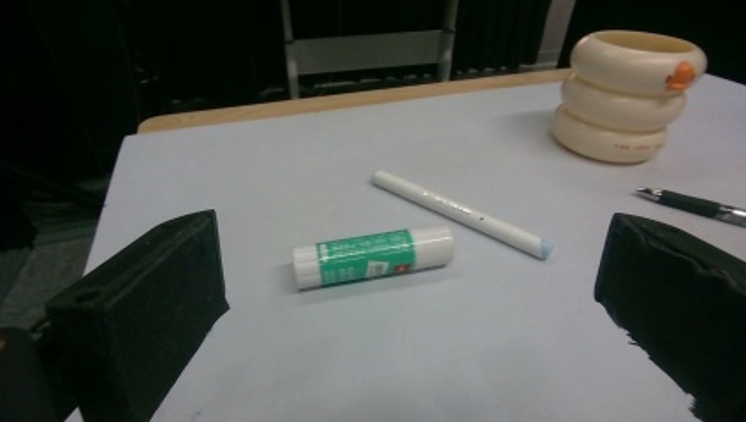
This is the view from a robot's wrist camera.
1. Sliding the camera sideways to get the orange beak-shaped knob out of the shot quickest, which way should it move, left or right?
Left
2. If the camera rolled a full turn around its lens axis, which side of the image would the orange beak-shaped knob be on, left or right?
Right
